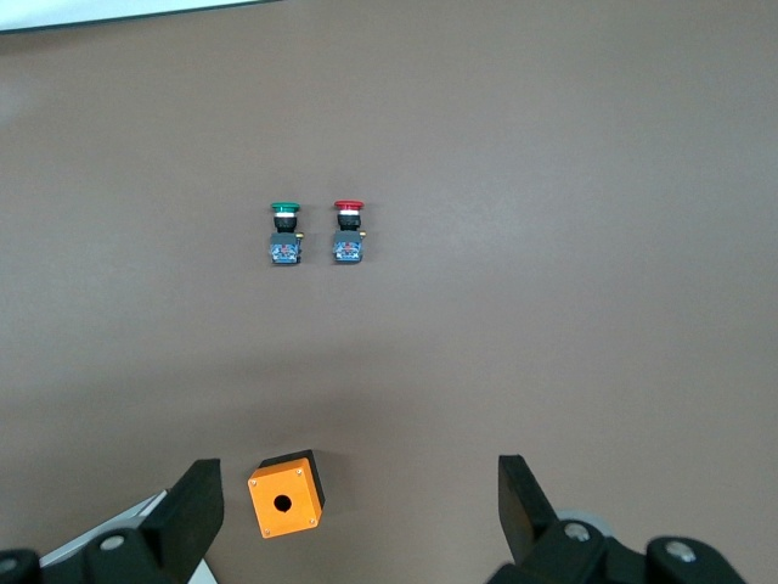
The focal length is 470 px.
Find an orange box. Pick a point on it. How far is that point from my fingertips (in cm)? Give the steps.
Where the fingertips would meet: at (360, 465), depth ≈ 16.4 cm
Orange box: at (285, 487), depth ≈ 58.3 cm
Ahead = object depth - fingertip depth = 58.3 - 16.4 = 41.9 cm
Right of the fingertips ≈ -12.2 cm
Down from the fingertips ≈ 18.1 cm
Total distance = √(ahead² + right² + down²) = √(41.9² + (-12.2)² + 18.1²) = 47.2 cm
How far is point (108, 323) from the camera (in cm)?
63.8
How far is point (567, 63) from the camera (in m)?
0.608
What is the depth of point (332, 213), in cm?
62.6
